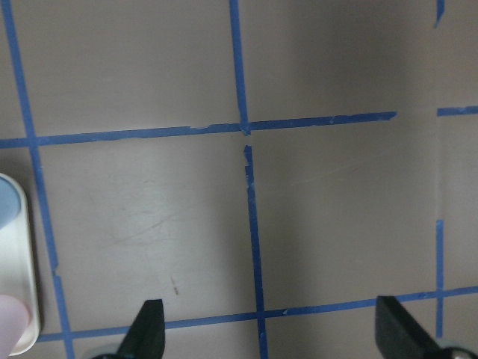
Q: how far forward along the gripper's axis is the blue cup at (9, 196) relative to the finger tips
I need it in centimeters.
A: 21.2 cm or so.
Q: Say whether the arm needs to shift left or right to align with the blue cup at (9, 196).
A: Confirmed: left.
